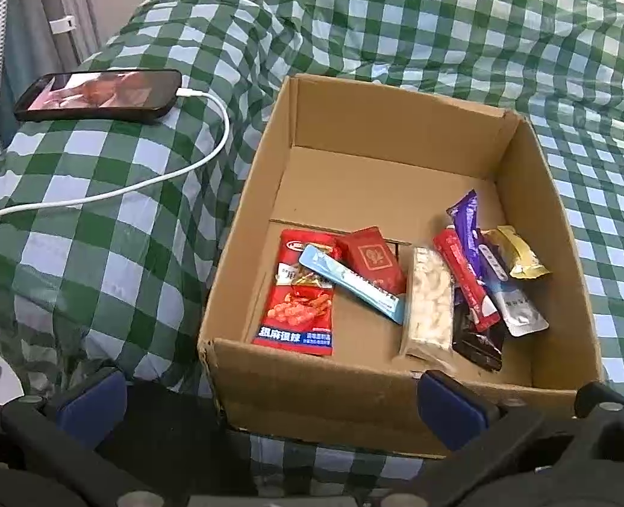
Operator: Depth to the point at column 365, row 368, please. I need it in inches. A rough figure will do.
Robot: 10
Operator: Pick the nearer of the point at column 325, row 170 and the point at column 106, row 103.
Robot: point at column 106, row 103
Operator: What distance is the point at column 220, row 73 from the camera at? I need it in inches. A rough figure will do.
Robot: 19
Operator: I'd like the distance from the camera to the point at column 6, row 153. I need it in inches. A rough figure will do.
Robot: 12
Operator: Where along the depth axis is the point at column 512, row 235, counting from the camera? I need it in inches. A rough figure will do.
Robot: 16
